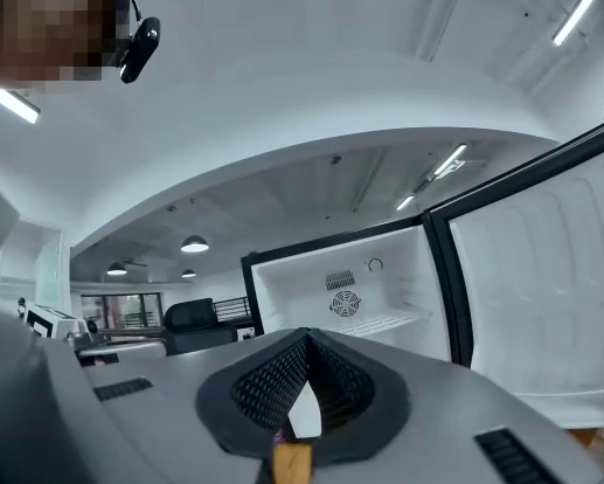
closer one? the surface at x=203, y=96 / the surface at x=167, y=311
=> The surface at x=167, y=311, by the look of it.
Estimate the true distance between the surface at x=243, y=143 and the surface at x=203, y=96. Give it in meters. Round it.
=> I get 1.1 m.
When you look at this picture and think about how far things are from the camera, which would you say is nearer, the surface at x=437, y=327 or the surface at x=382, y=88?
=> The surface at x=437, y=327 is closer.
